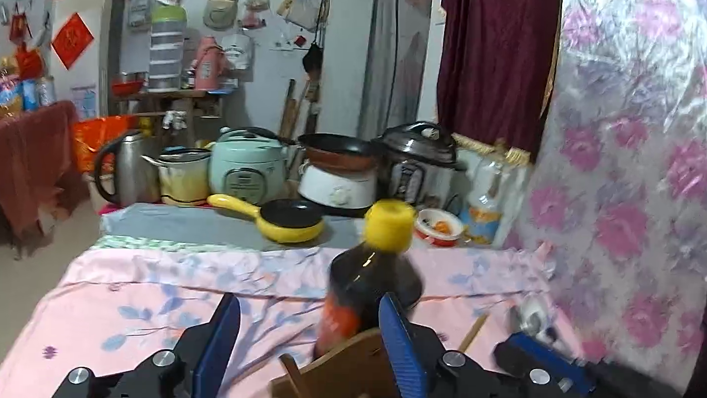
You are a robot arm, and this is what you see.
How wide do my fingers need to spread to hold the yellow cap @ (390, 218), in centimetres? roughly 3.3 centimetres
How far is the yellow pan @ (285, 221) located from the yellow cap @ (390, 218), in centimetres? Best guess: 47.9 centimetres.
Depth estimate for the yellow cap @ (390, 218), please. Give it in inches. Roughly 7.8 inches.
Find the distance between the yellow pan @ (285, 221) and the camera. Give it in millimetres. 666 millimetres, roughly.
